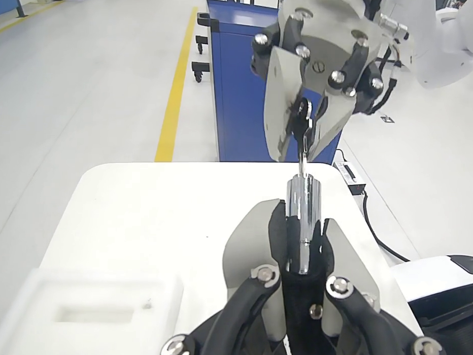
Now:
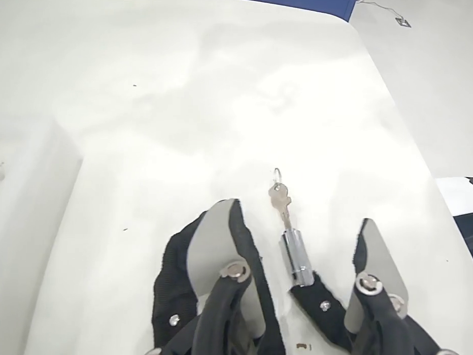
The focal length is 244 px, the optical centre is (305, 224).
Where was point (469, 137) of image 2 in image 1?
[458, 209]
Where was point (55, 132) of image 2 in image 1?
[175, 280]
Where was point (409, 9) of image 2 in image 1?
[392, 107]
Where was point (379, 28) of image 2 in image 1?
[368, 126]
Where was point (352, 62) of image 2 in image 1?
[338, 199]
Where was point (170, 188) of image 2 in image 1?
hidden
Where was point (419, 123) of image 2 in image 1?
[411, 202]
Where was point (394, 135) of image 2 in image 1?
[367, 252]
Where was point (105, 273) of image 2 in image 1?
out of view
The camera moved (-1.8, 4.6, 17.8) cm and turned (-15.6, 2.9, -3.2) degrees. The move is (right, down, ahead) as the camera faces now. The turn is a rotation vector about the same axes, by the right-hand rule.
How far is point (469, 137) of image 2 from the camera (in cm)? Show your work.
Match in image 1: (458, 209)
Lens distortion: too large to triangulate
Depth by eye: about 159.8 cm
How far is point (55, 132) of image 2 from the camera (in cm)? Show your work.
Match in image 1: (175, 280)
Lens distortion: too large to triangulate
Depth by eye: about 17.4 cm
